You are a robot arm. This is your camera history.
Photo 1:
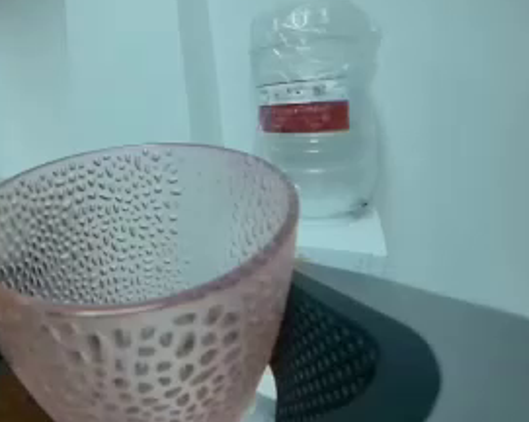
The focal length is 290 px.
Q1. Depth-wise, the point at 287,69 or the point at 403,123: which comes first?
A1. The point at 287,69

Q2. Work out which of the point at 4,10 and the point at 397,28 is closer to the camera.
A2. The point at 397,28

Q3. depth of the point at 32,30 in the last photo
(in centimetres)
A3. 112.4 cm

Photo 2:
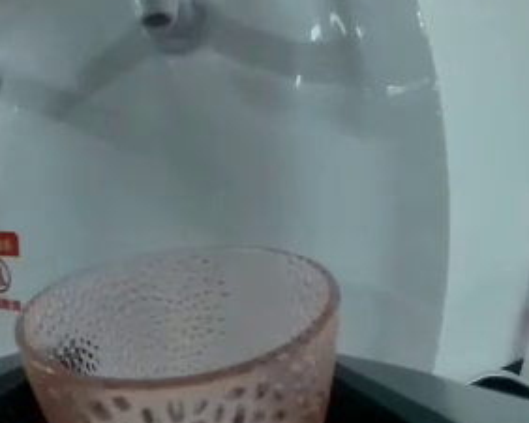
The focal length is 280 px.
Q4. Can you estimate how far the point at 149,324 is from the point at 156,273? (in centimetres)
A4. 1.9 cm

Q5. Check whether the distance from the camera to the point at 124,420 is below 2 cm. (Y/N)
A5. N

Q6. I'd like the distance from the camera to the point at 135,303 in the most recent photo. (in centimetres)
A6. 8.7 cm

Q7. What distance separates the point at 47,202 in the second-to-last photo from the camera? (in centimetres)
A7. 7.9 cm

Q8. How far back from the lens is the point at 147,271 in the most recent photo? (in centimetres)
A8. 9.0 cm

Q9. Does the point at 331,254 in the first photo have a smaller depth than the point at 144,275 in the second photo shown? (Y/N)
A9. N

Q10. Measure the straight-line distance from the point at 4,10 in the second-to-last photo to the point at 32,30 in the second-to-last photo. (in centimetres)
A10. 42.4 cm

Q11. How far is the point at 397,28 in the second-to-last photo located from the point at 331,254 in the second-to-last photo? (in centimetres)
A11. 70.2 cm

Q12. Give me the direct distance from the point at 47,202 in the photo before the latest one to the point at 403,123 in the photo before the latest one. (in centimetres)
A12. 100.9 cm

